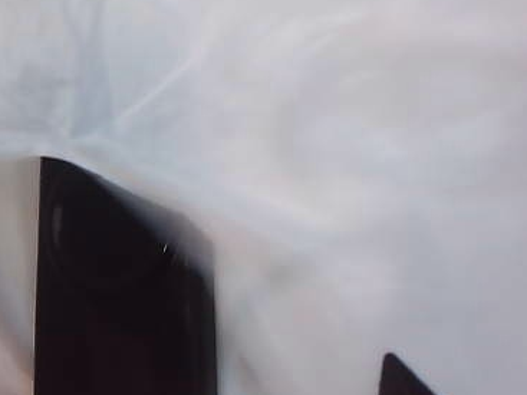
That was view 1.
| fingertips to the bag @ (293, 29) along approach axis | 155mm |
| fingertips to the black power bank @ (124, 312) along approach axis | 99mm |
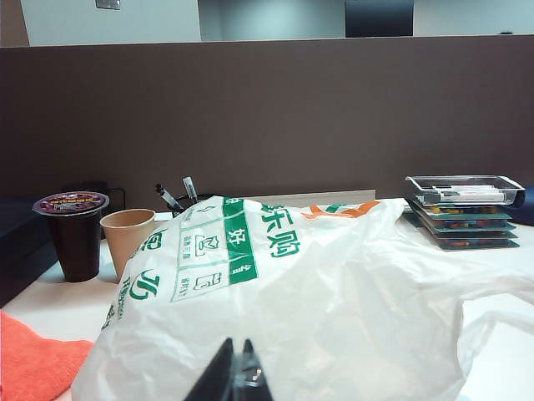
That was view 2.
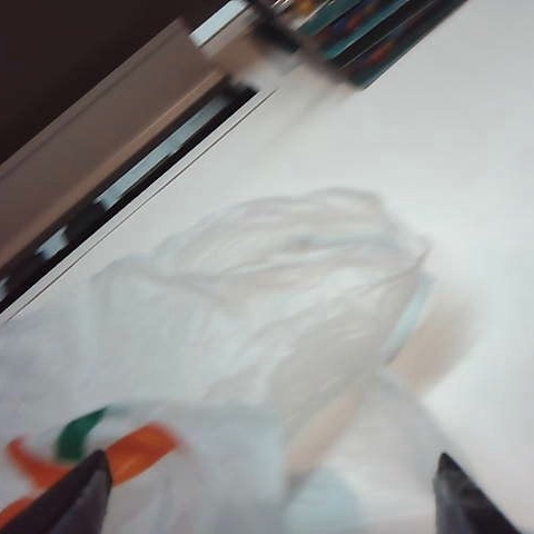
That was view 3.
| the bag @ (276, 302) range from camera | 294mm |
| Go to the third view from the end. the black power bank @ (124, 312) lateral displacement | 15mm to the left |
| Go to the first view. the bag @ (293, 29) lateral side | right |
